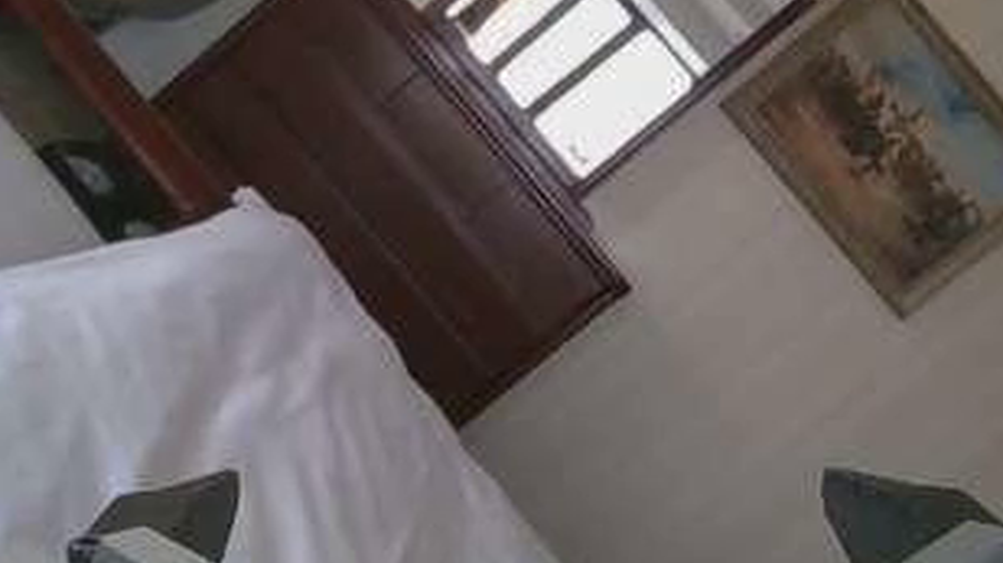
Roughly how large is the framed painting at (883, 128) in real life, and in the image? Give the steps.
Actual size ≈ 81.9 cm
Edges: (802, 33), (987, 251)
Size in the image = √((987 - 802)² + (251 - 33)²) = 286 px
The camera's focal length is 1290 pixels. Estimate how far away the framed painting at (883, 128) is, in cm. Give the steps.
Depth = focal length × actual size / size in the image = 1290 × 81.9 / 286 = 369.4 cm
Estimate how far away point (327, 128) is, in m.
3.282
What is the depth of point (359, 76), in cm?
327.1
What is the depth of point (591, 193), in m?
3.712
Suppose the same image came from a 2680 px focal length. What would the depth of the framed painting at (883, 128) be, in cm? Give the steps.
Depth = focal length × actual size / size in the image = 2680 × 81.9 / 286 = 767.5 cm
